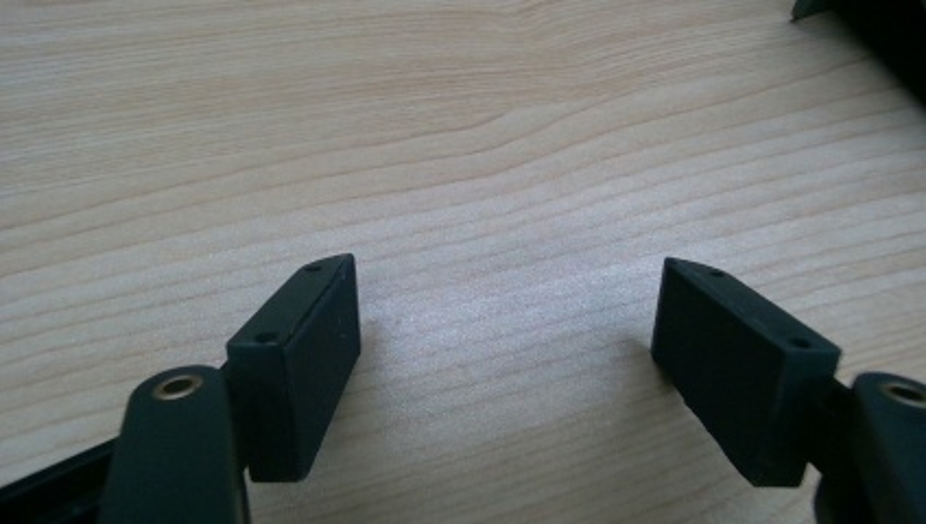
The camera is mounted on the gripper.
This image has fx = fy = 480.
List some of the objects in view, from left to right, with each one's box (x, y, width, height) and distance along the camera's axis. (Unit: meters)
1. black object: [0, 255, 360, 269], 0.063 m
2. black object: [653, 258, 273, 266], 0.079 m

